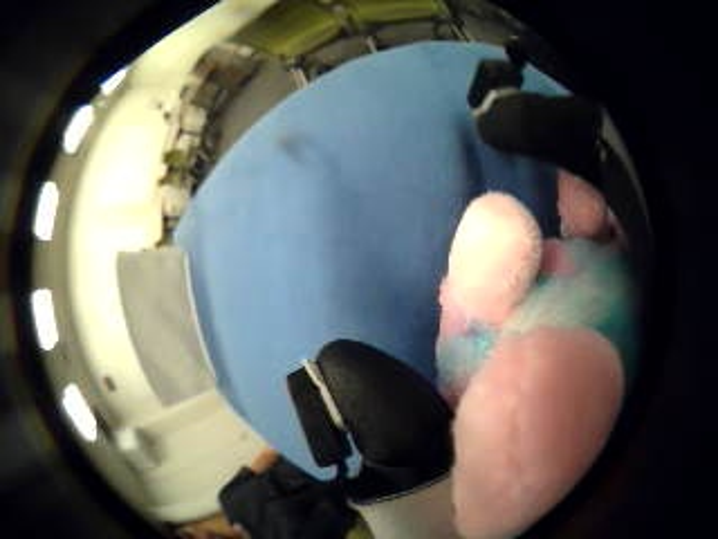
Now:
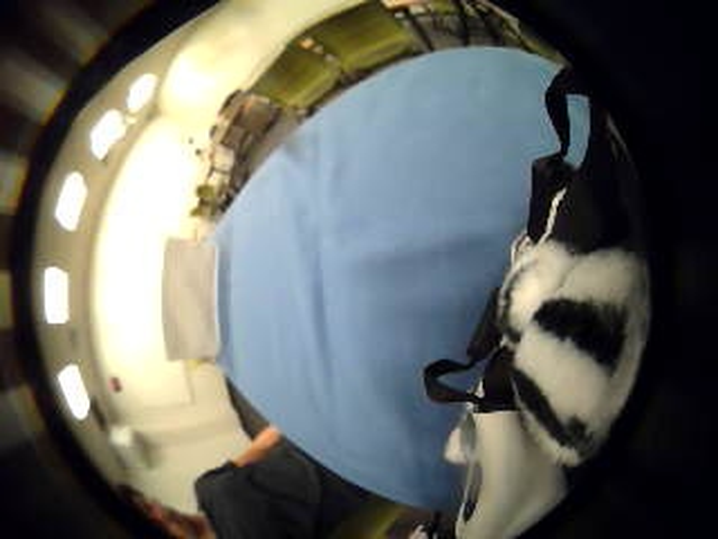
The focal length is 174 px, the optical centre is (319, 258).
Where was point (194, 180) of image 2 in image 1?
[161, 148]
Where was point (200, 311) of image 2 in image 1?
[183, 345]
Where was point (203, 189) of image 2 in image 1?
[171, 155]
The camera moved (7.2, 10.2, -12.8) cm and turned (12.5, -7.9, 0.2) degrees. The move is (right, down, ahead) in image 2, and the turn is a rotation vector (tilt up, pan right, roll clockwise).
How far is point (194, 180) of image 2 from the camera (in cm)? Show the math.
In image 1: (161, 148)
Lens distortion: too large to triangulate
Depth ≈ 260.2 cm
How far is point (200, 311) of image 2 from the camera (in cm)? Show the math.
In image 1: (183, 345)
Lens distortion: too large to triangulate
Depth ≈ 39.4 cm
